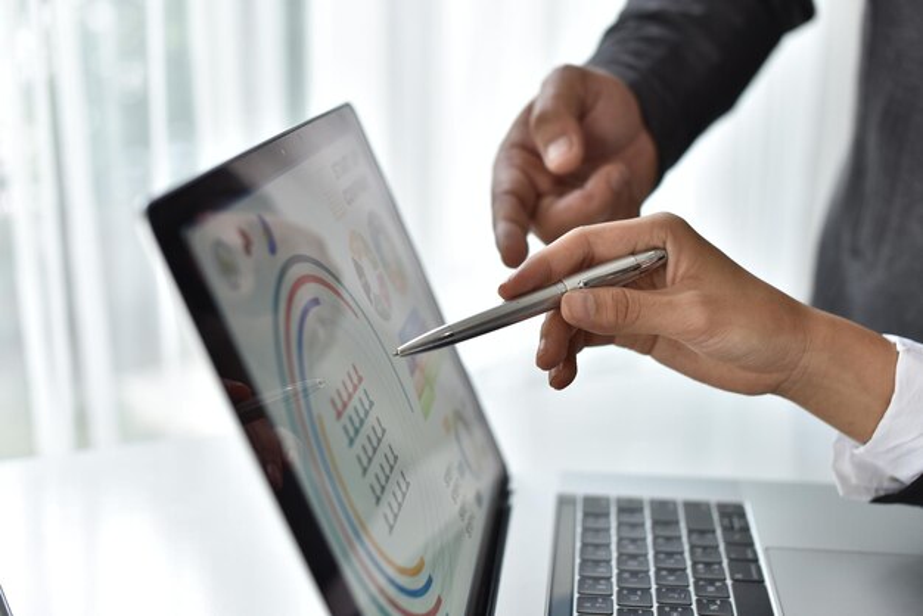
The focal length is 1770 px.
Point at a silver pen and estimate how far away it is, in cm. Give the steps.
Position in the image: (535, 302)
Edges: (397, 355), (665, 252)
Size in pixels = sqrt((665 - 397)^2 + (355 - 252)^2) = 287 px
True size: about 13.3 cm
Depth = focal length * true size / size in pixels = 1770 * 13.3 / 287 = 82.0 cm
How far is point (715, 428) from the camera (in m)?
1.202
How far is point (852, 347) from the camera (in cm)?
89.7
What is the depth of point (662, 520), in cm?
97.7
